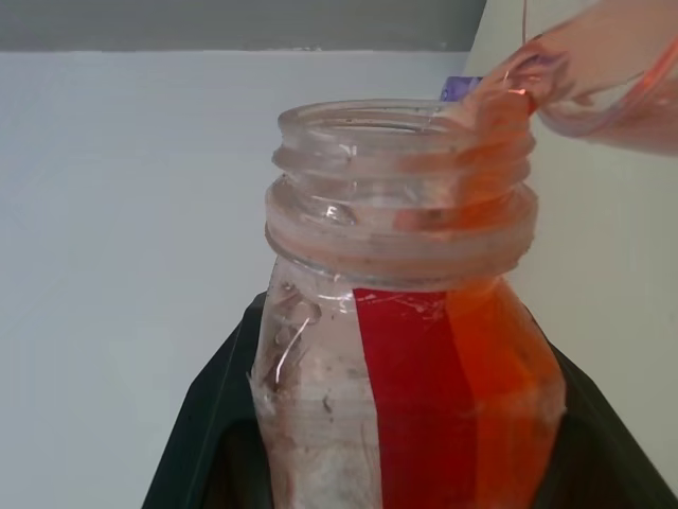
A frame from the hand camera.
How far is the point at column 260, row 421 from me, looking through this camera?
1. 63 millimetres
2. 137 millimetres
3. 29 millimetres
1
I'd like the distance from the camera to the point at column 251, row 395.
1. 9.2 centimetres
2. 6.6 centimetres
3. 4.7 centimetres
2
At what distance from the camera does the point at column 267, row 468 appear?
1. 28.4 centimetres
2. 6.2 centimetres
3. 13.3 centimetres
2
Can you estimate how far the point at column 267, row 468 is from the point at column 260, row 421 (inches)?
0.3 inches
